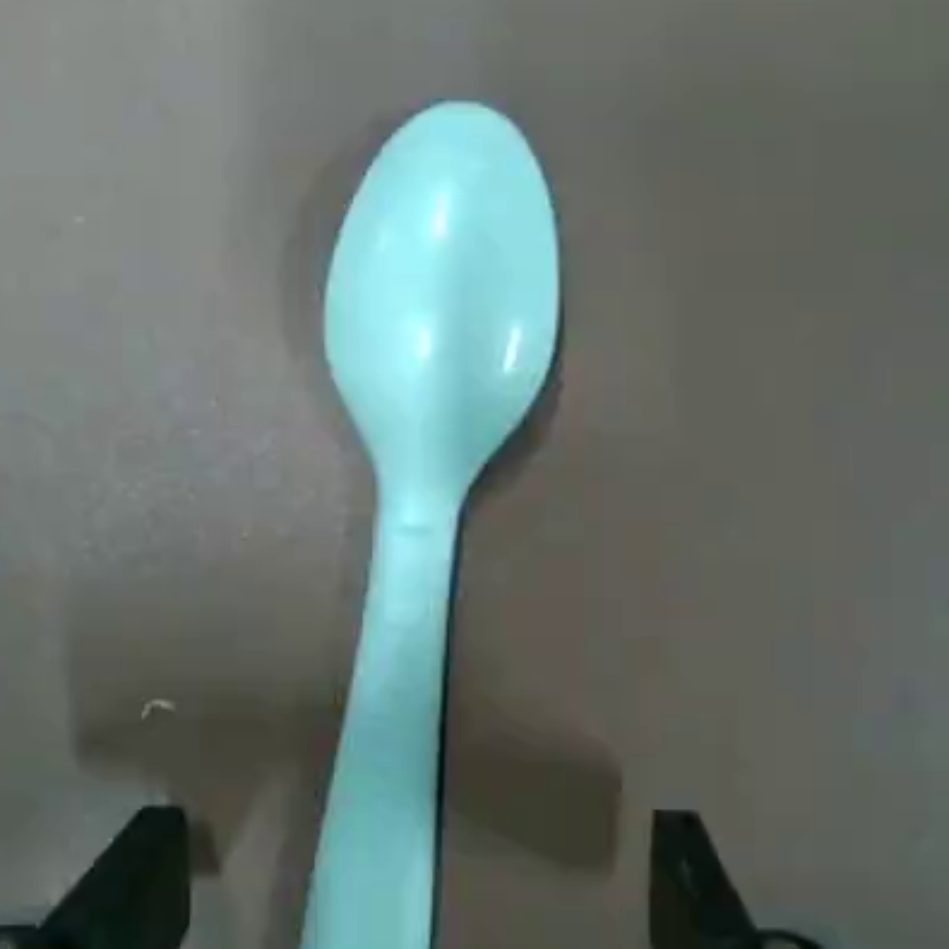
Measured at the fingertips, my distance to the pale green IKEA spoon is 91mm.
